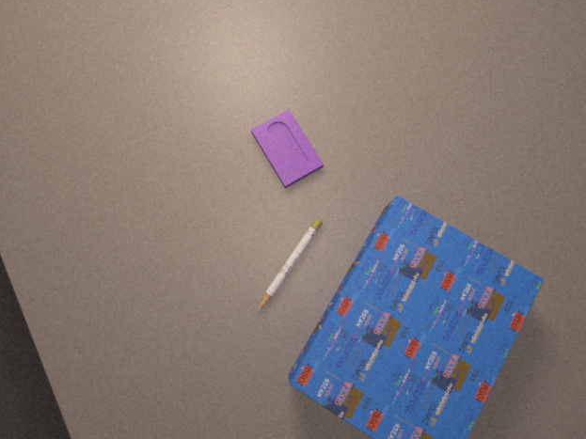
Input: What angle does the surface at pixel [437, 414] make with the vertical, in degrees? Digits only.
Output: 90
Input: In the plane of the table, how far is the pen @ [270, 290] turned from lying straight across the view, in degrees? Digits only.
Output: 56
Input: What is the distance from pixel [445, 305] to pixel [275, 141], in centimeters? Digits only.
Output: 27
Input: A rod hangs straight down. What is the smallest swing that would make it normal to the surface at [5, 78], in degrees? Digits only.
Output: 0
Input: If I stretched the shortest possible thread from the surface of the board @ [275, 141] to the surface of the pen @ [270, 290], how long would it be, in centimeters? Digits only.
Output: 5
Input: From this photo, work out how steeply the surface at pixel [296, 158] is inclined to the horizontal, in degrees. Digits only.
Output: 0
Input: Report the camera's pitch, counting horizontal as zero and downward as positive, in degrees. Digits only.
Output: 79
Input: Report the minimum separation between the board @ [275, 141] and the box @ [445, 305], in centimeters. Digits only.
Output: 9
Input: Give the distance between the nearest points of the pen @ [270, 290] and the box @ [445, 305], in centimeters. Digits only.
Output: 5
